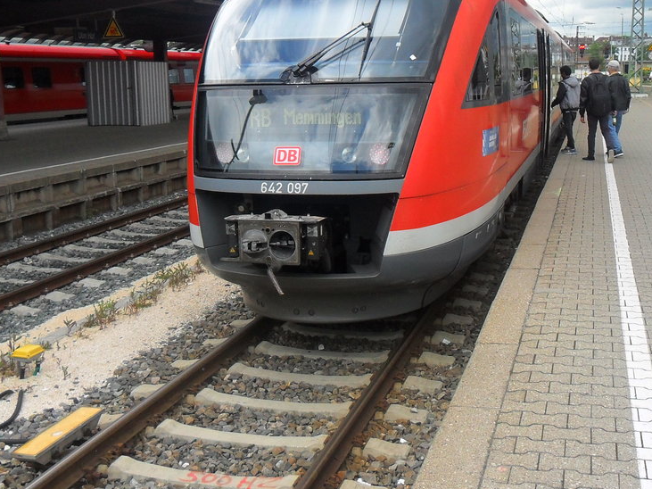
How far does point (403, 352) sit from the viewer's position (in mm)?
5623

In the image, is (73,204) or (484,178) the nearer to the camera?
(484,178)

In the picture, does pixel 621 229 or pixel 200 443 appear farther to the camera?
pixel 621 229

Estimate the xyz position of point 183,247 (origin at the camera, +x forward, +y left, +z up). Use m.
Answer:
(9.87, 1.81, -0.03)

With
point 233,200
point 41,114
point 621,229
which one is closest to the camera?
point 233,200

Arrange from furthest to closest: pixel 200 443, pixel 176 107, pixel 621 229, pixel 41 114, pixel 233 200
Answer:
1. pixel 176 107
2. pixel 41 114
3. pixel 621 229
4. pixel 233 200
5. pixel 200 443

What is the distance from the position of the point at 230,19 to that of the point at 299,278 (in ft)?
7.51

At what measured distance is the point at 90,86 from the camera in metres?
25.7

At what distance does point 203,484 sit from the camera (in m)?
4.19

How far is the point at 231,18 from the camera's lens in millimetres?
6175

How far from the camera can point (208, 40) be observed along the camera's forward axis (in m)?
6.12

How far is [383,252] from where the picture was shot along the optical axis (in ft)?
17.2

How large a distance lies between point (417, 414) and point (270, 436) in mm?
927

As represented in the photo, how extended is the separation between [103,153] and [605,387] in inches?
526

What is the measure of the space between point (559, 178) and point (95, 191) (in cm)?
771

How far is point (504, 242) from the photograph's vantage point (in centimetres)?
928

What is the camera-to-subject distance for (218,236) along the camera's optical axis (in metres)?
5.81

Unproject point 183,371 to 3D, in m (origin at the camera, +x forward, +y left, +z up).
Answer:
(5.40, 0.98, -0.87)

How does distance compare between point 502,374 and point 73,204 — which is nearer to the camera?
point 502,374

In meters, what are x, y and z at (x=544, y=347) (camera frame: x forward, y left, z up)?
(5.20, -1.47, -0.69)

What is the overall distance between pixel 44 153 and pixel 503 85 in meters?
12.2

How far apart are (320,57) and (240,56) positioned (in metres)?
0.70

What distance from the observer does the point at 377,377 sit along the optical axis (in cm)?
515
